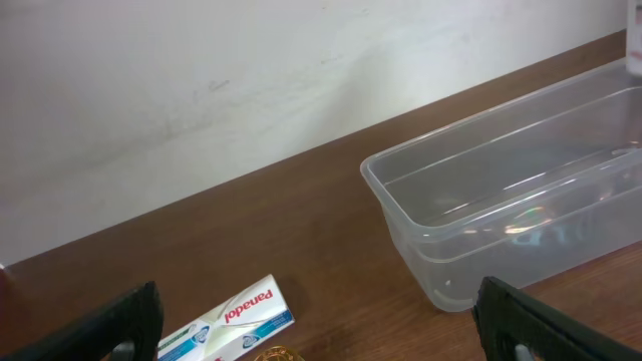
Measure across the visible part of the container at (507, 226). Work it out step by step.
Real span ~ 15.3 cm
Edges: (494, 108), (558, 272)
Span in the image = sqrt((558 - 494)**2 + (272 - 108)**2) = 176 px
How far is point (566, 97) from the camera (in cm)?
33.2
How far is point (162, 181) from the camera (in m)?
0.60
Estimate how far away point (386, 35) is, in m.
0.57
